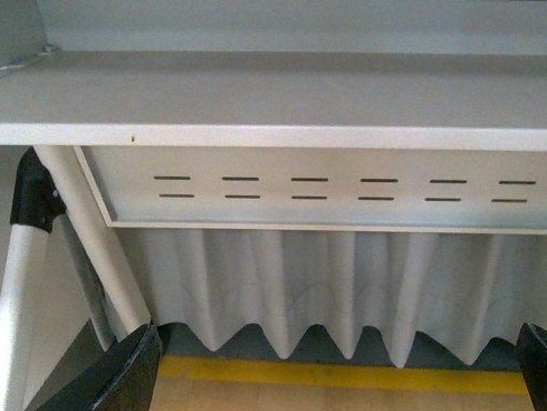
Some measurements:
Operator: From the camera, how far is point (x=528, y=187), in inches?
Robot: about 21.6 in
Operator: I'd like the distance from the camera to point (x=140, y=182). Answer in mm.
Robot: about 562 mm
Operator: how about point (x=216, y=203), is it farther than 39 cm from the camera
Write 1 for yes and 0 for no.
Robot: 1
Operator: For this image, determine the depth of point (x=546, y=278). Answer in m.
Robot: about 0.670 m
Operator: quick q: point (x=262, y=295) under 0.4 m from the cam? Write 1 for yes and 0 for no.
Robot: 0
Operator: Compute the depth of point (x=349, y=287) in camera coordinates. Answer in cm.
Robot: about 72.6 cm
